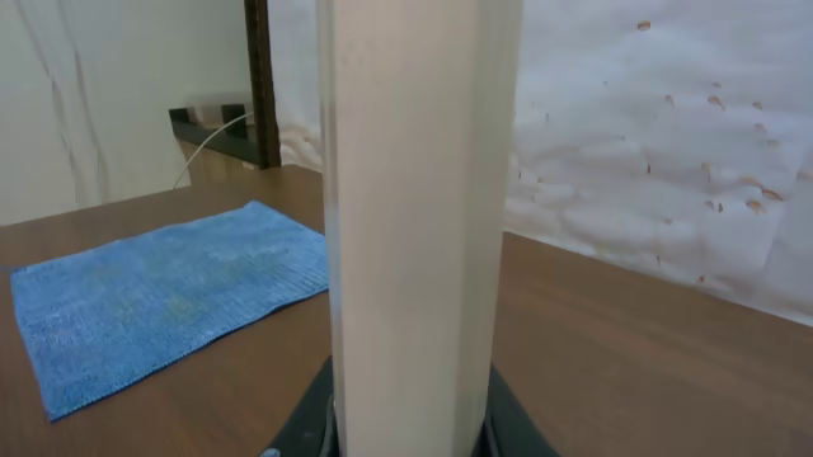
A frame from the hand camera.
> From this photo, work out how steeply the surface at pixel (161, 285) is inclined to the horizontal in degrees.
1°
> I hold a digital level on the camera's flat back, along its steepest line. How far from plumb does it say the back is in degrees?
24°
